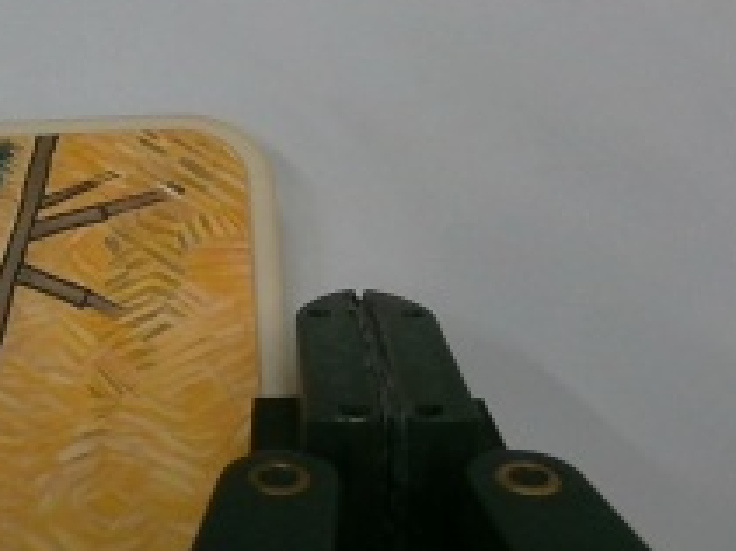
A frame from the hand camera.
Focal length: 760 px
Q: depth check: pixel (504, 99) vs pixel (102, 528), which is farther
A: Comparing pixel (504, 99) with pixel (102, 528), the object at greater depth is pixel (504, 99).
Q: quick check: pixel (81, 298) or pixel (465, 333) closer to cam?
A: Between pixel (465, 333) and pixel (81, 298), the nearer to the camera turns out to be pixel (81, 298).
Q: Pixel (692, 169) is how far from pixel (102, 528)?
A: Measured in 3D, the distance from pixel (102, 528) to pixel (692, 169) is 122 mm.
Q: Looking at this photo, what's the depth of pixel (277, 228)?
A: Along the camera's viewing axis, pixel (277, 228) is 130 mm out.
